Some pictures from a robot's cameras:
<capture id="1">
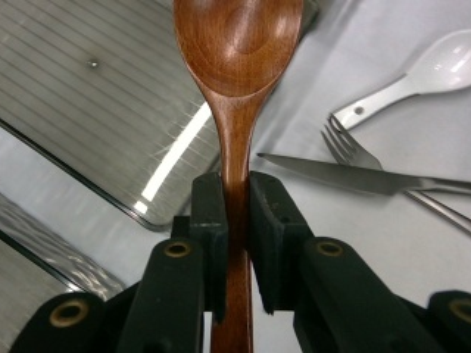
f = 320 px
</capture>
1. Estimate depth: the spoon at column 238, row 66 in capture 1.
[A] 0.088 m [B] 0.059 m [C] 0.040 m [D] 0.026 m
A
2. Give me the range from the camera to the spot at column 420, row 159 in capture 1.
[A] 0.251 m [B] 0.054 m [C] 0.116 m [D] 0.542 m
A
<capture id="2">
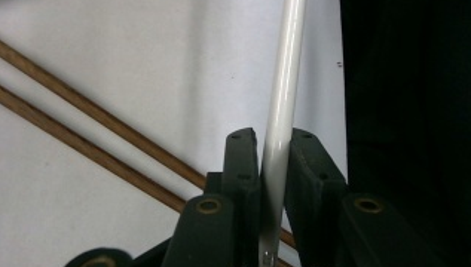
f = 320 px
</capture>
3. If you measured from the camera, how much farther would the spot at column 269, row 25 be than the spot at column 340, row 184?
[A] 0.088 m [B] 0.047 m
A
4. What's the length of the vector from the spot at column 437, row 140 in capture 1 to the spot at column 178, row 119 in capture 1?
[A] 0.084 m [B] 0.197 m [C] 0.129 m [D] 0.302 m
B
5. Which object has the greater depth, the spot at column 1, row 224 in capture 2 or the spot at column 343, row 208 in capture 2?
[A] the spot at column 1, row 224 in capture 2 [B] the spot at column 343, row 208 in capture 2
A
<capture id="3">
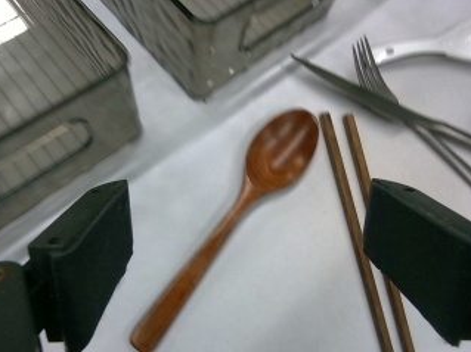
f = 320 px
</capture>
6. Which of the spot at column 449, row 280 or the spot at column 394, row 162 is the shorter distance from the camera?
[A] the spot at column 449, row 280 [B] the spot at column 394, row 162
A
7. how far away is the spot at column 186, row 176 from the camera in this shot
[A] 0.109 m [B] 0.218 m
B
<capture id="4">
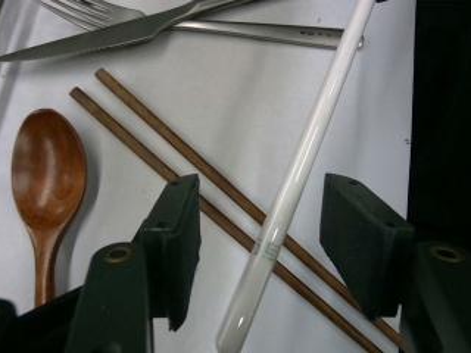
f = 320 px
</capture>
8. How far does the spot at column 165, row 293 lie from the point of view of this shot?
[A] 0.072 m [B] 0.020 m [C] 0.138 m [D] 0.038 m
A
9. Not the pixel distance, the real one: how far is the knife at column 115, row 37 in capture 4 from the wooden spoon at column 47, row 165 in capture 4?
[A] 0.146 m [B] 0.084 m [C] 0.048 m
B
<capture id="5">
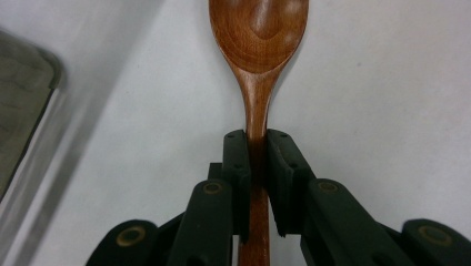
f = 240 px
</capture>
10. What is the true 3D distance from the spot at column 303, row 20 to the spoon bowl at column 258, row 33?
0.019 m
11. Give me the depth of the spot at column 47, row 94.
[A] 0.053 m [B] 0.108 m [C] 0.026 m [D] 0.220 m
B
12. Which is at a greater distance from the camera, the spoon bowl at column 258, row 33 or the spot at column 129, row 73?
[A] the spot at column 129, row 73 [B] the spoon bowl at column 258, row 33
A
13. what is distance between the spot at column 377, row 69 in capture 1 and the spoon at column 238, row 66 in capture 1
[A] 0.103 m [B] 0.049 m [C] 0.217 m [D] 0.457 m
C
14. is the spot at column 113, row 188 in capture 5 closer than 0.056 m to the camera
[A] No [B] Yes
A
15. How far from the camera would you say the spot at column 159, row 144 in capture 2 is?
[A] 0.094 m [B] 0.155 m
B
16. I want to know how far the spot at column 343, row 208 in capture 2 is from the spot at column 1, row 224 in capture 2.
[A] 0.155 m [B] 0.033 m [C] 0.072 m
A
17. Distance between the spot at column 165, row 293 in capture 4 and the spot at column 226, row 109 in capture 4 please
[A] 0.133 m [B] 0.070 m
A
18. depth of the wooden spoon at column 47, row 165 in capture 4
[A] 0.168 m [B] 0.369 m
A
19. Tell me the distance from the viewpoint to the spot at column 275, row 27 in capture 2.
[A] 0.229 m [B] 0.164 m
B
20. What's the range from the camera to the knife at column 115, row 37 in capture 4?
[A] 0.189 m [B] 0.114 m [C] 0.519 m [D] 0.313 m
A
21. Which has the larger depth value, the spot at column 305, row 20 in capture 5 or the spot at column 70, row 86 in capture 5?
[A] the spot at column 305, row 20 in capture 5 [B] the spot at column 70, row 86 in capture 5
B
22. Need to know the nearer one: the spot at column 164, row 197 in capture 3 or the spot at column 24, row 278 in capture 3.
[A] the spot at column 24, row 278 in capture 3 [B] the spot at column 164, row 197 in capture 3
A
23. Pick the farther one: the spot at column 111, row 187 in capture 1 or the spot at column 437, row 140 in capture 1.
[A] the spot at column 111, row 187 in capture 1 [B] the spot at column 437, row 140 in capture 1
B
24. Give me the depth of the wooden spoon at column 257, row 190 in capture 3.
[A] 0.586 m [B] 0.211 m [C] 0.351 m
B
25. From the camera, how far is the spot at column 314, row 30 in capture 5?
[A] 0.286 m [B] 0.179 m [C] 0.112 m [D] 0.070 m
C
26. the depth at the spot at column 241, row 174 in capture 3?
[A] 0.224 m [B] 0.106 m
A
